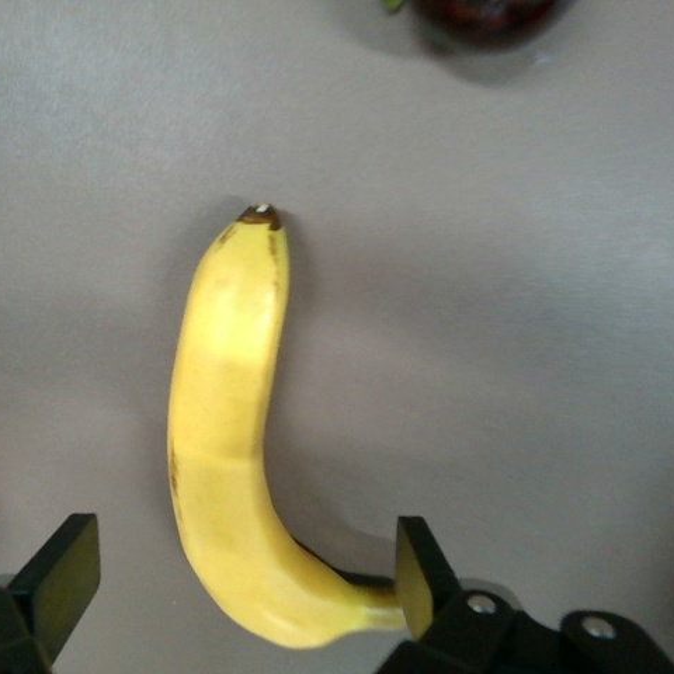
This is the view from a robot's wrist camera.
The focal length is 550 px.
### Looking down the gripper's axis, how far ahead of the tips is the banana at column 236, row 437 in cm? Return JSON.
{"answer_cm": 4}

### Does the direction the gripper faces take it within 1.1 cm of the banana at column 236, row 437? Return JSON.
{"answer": false}

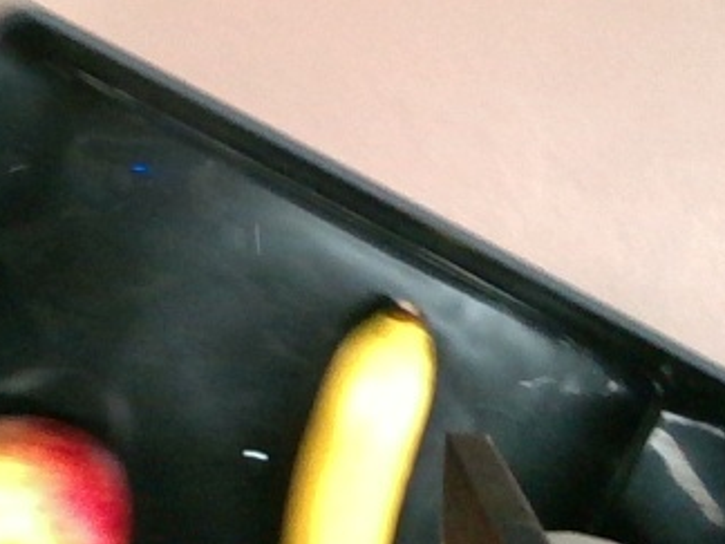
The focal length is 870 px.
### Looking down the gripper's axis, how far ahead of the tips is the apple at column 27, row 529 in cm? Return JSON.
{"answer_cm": 12}

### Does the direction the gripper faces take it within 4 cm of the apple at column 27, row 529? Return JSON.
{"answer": false}

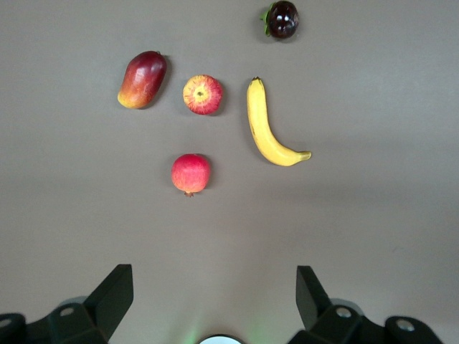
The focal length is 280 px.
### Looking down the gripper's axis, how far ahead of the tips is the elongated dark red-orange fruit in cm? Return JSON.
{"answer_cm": 36}

